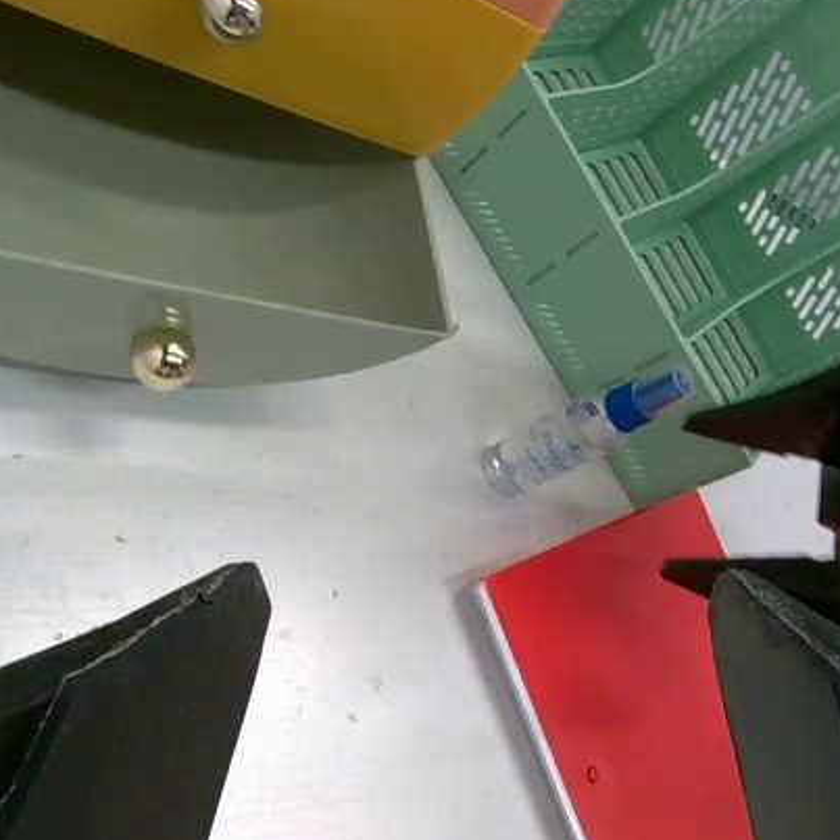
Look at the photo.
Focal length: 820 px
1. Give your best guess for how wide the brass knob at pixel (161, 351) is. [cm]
2.1 centimetres
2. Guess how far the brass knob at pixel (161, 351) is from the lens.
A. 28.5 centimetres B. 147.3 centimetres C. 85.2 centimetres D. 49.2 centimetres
A
